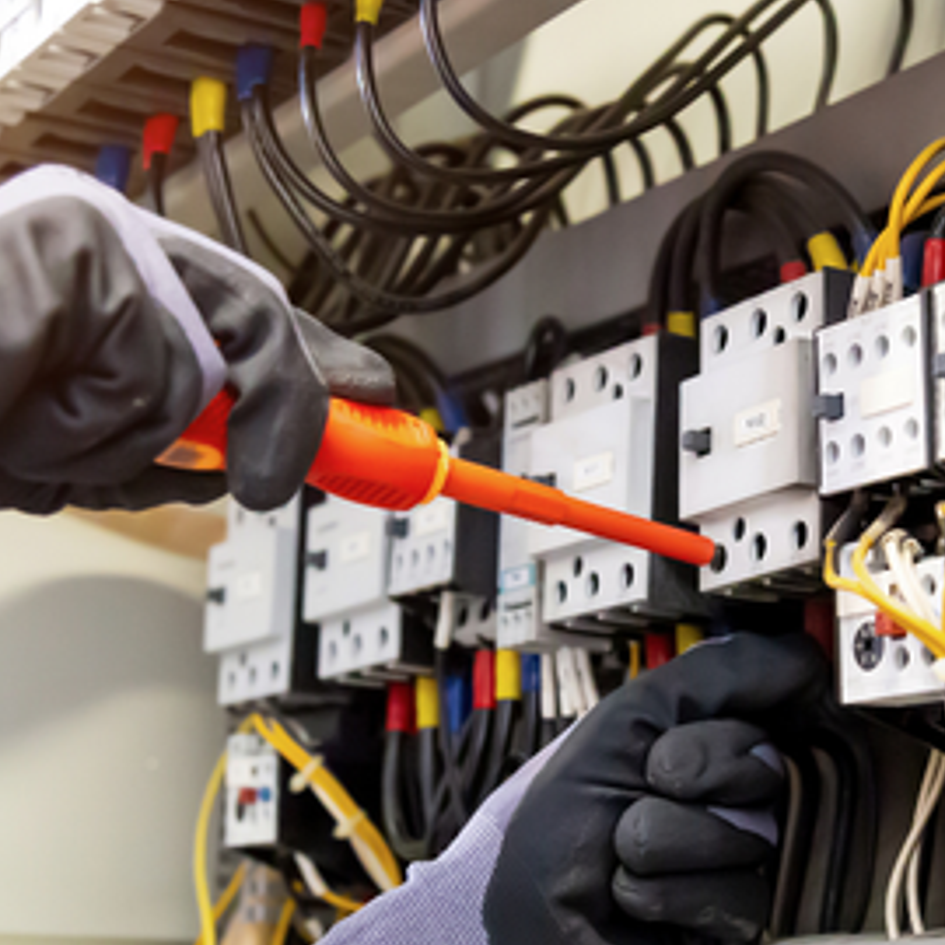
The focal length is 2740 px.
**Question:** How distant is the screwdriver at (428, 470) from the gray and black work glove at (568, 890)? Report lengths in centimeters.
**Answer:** 14.7 centimeters

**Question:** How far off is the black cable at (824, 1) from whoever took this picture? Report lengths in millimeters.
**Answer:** 1104 millimeters

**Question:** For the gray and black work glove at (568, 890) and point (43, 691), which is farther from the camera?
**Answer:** point (43, 691)

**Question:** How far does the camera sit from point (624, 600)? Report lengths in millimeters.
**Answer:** 951 millimeters

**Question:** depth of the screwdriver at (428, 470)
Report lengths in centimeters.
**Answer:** 84.1 centimeters

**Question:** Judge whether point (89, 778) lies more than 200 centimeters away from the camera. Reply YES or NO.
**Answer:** NO

